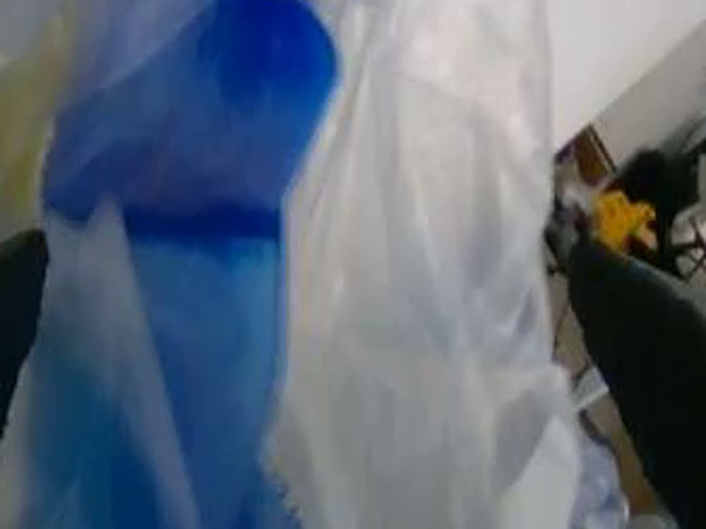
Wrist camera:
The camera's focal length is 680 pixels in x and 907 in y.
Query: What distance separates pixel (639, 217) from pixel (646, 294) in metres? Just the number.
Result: 4.01
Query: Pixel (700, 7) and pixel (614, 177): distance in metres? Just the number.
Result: 3.97
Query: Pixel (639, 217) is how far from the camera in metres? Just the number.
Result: 3.84
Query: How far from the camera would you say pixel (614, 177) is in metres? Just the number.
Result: 4.33
